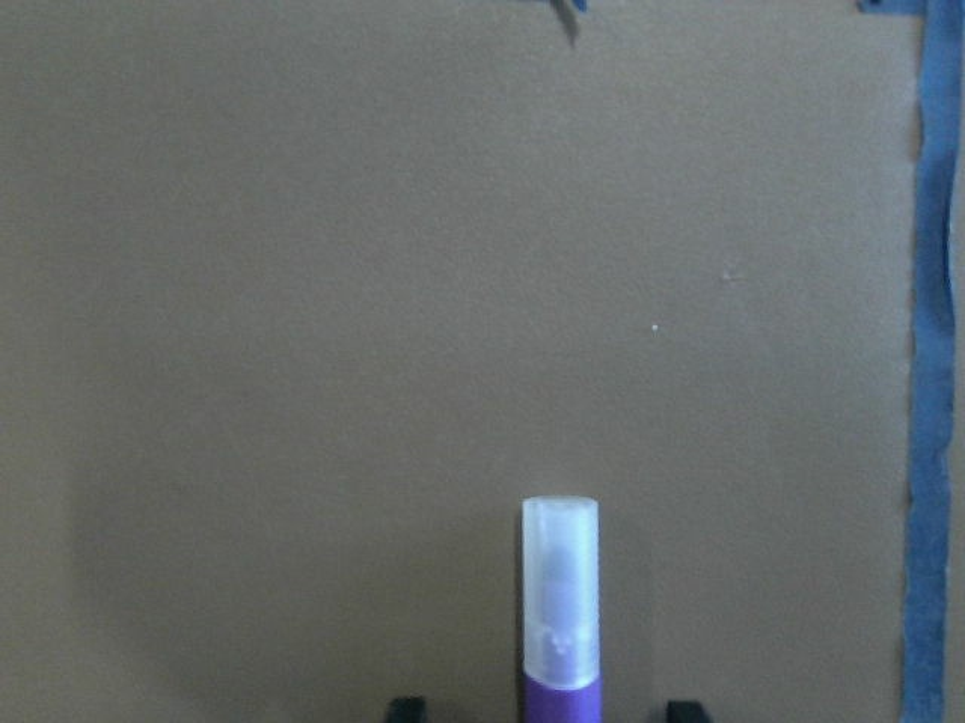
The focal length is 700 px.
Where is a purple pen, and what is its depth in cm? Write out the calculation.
Position in the image: (561, 579)
Edges: (523, 610), (597, 610)
Span in pixels = 597 - 523 = 74 px
Actual span ~ 1.5 cm
Distance from the camera = focal length * actual span / span in pixels = 700 * 1.5 / 74 = 14.2 cm
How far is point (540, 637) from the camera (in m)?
0.144
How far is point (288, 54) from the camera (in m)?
0.152
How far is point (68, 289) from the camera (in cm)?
15.1
